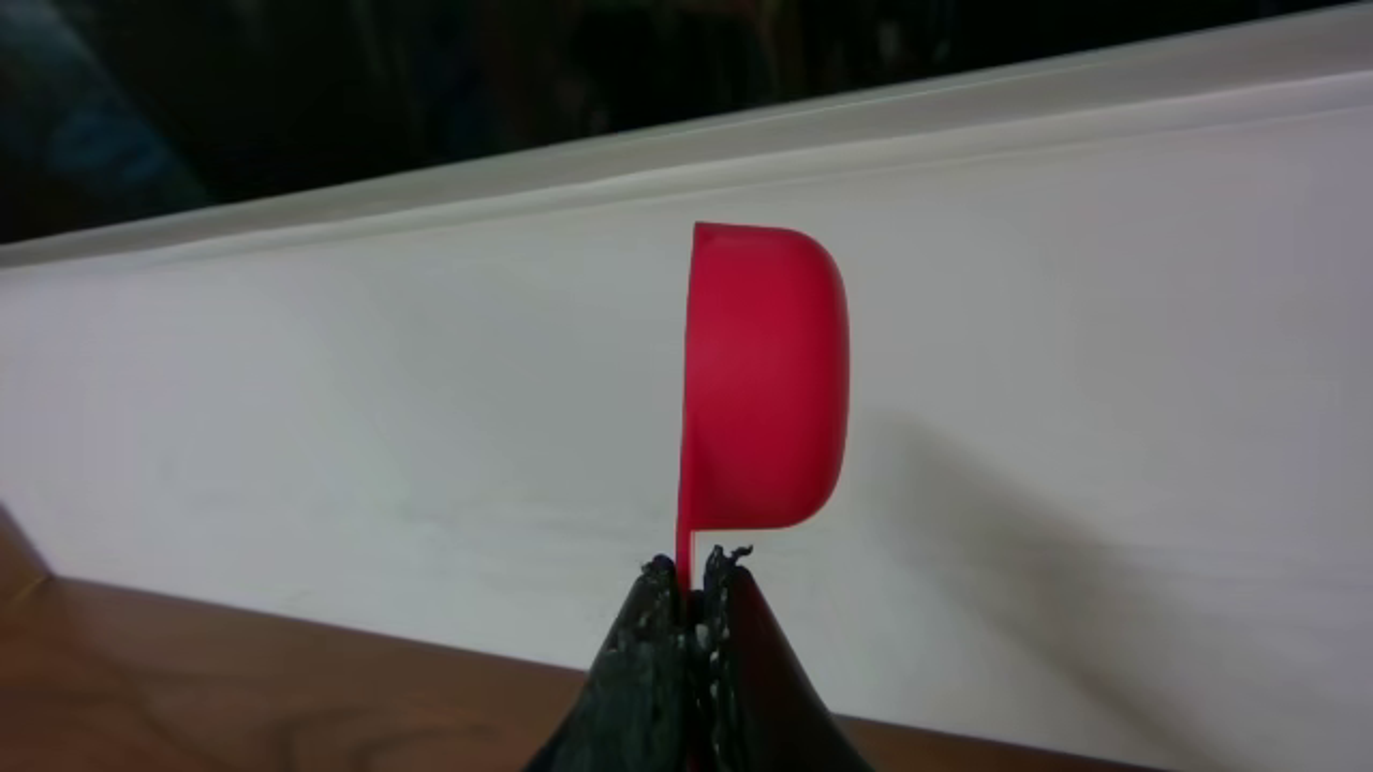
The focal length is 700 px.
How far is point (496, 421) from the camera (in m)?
0.45
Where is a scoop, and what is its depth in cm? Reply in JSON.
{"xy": [764, 404], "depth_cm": 9.7}
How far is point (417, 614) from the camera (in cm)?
59.0
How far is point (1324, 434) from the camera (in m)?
0.29
